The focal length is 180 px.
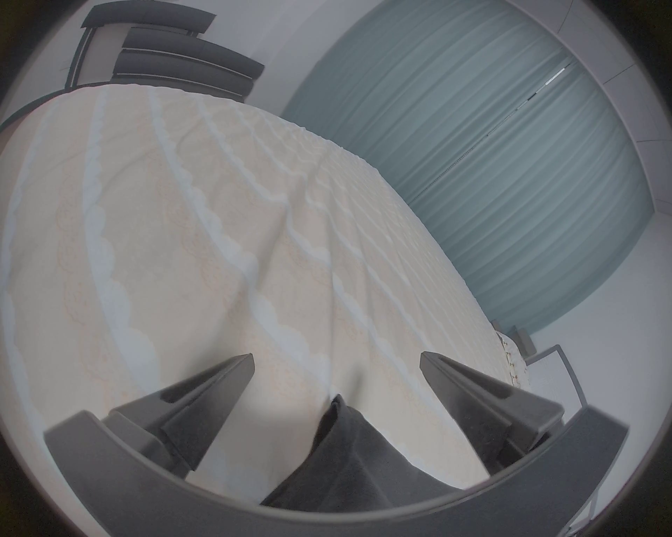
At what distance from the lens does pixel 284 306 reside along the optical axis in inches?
4.65

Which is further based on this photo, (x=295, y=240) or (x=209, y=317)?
(x=295, y=240)

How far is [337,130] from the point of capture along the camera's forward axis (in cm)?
139.6

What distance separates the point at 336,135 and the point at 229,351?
5.990 ft

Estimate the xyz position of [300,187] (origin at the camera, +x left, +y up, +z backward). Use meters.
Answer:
(0.044, 0.105, -0.220)

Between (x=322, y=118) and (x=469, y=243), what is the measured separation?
5.585 feet

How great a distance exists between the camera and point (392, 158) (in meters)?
1.30

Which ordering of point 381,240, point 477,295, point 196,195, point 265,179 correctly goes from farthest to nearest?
point 477,295
point 381,240
point 265,179
point 196,195

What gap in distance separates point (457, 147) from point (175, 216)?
1641 millimetres

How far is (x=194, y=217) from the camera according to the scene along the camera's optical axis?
10.3 centimetres

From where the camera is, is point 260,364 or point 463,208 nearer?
point 260,364

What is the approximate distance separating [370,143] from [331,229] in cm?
152.5

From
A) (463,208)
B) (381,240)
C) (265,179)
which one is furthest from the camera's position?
(463,208)

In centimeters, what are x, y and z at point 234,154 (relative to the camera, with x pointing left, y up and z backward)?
(11.7, 13.3, -17.4)

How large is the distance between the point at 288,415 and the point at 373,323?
115mm

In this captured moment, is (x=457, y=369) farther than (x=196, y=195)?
No

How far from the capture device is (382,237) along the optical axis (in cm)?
33.3

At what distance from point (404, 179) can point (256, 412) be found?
158.5cm

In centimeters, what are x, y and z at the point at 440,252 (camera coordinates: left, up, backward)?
(-54.3, 8.3, -85.7)

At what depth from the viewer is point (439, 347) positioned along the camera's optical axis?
0.809 ft

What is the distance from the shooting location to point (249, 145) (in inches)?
8.07

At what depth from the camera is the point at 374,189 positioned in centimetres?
58.3

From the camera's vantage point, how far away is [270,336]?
101mm
